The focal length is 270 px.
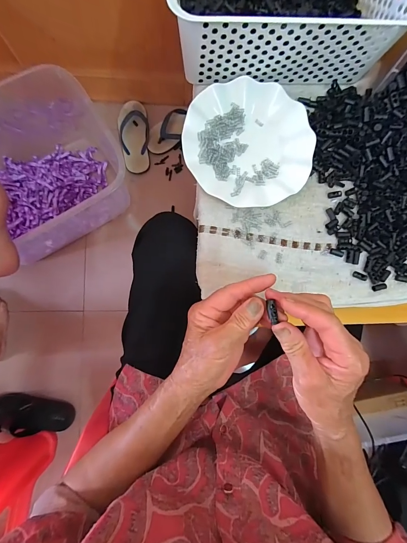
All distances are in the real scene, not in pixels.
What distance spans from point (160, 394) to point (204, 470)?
0.356ft

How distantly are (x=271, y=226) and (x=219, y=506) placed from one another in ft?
1.121

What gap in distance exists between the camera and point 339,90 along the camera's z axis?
40.8 cm

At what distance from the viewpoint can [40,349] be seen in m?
0.825

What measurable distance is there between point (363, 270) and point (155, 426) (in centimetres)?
34.8

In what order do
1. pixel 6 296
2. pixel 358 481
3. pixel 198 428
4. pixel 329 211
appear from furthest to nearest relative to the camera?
pixel 6 296, pixel 329 211, pixel 198 428, pixel 358 481

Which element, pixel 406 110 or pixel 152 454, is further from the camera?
pixel 406 110

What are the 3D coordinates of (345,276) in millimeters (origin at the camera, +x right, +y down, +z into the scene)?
(208, 7, 400)

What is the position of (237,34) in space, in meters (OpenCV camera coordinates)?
(0.040, -0.279, 0.322)

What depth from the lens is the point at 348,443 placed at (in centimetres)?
27.1

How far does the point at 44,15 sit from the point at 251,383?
88.6cm

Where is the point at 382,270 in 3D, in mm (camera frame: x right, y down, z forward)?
(261, -2, 397)

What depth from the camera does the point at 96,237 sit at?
853mm

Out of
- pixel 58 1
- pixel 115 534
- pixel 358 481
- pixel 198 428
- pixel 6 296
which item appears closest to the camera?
pixel 115 534

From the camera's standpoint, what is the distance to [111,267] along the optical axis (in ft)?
2.850

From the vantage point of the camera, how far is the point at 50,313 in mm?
827

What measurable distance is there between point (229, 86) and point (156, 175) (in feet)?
1.731

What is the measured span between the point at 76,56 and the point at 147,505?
0.957m

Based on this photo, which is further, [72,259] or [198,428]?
[72,259]

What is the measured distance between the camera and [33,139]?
2.843 ft

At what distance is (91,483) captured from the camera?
0.293 meters

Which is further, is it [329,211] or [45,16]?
[45,16]

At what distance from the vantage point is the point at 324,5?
39.2 centimetres
